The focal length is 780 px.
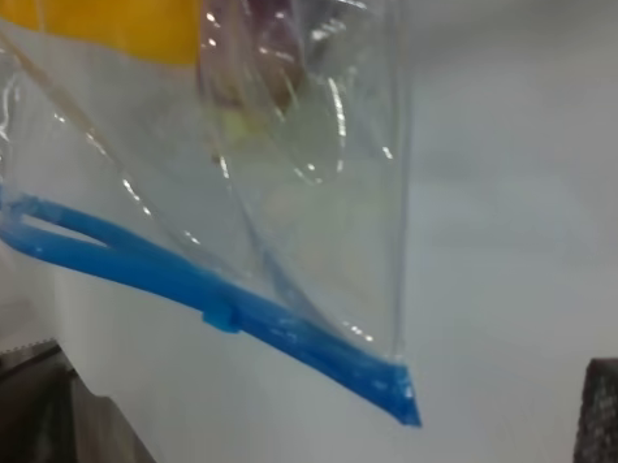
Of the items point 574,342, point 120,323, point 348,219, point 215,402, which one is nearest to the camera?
point 574,342

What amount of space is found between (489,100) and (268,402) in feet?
0.610

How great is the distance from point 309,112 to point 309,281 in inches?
2.57

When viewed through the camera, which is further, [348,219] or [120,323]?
[120,323]

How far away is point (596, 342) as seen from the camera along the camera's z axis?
19.0cm

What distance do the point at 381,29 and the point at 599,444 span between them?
14.9 centimetres

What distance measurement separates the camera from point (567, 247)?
191mm

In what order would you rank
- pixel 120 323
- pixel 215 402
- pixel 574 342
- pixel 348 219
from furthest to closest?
pixel 120 323 → pixel 215 402 → pixel 348 219 → pixel 574 342

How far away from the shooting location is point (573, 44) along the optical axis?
0.179 m

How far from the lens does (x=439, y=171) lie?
8.77 inches

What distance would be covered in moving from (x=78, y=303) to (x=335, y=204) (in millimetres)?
335

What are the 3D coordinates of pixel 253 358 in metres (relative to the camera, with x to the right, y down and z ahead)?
(-0.024, 0.055, 0.344)

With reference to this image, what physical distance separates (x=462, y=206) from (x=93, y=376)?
0.406 metres

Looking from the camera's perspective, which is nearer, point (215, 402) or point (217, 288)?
point (217, 288)

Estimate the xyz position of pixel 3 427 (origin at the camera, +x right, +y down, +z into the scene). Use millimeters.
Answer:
(-37, 24, 96)

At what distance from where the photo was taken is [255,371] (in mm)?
344

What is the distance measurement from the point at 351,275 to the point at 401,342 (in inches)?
1.17

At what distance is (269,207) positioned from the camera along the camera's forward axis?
295 mm

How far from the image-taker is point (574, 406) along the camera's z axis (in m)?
0.200

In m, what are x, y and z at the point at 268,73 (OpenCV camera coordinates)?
(-0.013, -0.052, 0.256)

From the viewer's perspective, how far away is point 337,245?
27.1cm

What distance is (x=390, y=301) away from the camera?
25.3 centimetres

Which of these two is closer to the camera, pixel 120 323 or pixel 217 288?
pixel 217 288
